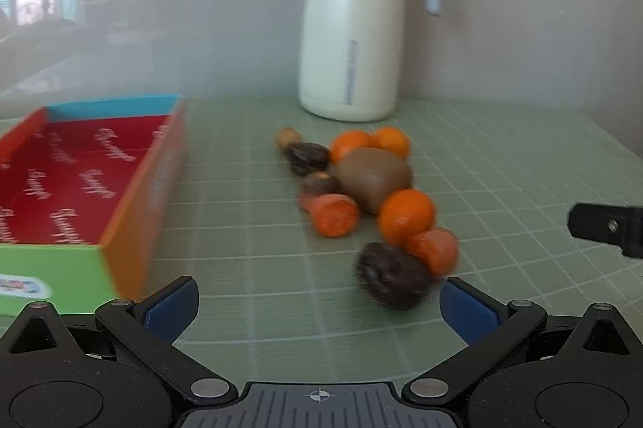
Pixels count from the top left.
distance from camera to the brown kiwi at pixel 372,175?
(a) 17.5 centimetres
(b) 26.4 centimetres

b

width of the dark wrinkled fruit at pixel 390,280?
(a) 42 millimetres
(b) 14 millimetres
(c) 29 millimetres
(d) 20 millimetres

a

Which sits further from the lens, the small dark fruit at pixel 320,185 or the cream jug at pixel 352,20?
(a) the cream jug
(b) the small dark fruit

a

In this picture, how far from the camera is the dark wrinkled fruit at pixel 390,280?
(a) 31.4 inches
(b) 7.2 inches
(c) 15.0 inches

b

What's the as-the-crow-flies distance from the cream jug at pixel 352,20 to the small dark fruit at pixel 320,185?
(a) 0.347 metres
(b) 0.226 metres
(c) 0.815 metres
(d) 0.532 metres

b

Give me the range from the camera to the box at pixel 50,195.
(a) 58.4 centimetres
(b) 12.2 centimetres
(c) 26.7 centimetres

c

